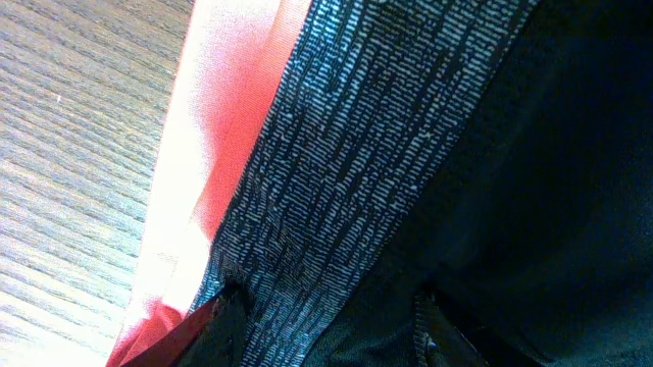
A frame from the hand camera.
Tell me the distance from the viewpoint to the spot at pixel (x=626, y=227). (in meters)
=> 0.086 m
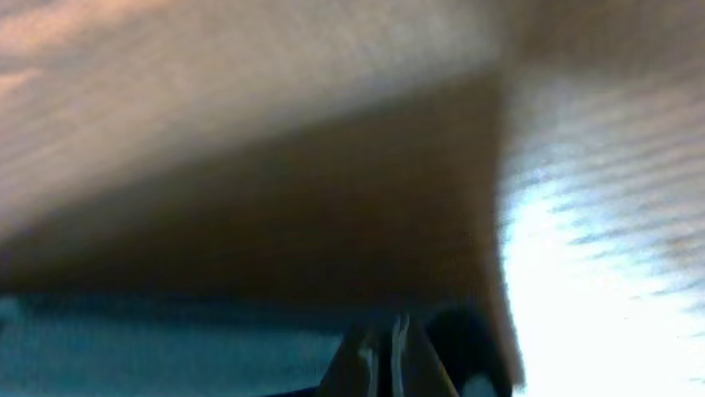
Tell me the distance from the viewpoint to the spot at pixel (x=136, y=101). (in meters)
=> 0.192 m
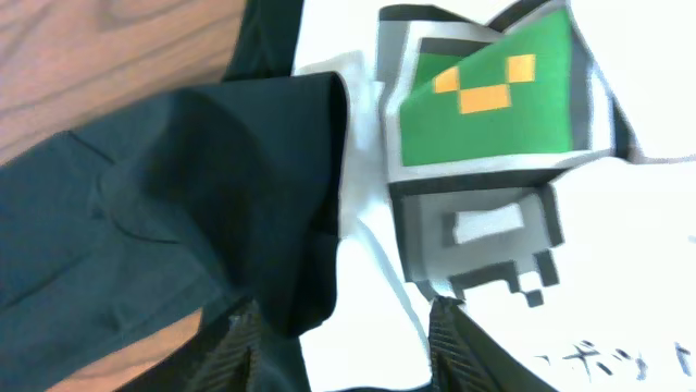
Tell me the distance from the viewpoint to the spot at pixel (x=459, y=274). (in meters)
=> 0.124 m
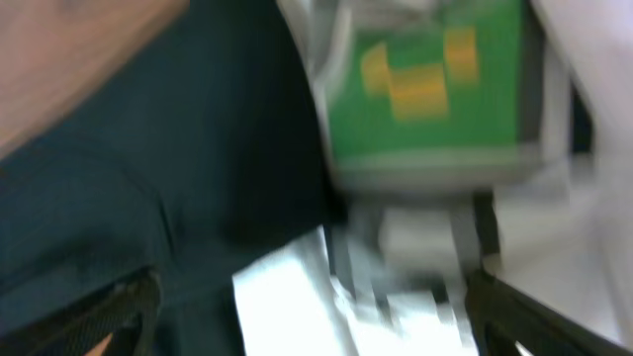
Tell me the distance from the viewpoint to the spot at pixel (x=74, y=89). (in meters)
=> 0.201 m
